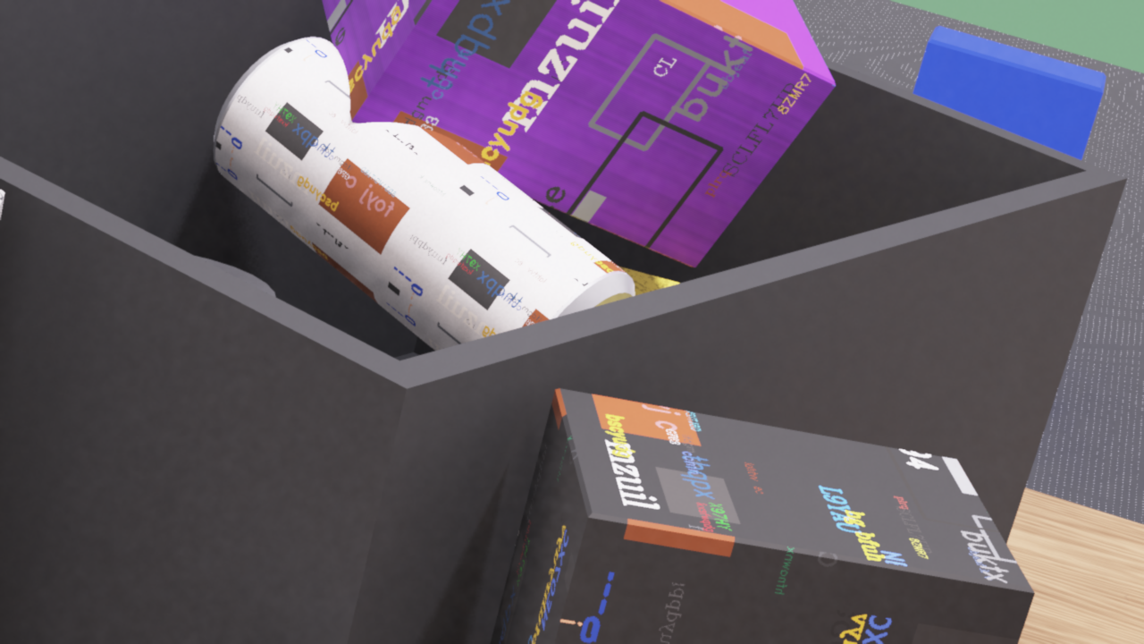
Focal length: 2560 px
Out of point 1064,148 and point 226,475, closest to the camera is point 226,475.
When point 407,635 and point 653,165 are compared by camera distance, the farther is point 653,165.
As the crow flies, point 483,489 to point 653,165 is 24.3 centimetres.
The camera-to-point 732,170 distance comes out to 79.7 centimetres.
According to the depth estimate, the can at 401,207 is 74.5 centimetres from the camera.
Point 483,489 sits 56.6 centimetres from the camera.
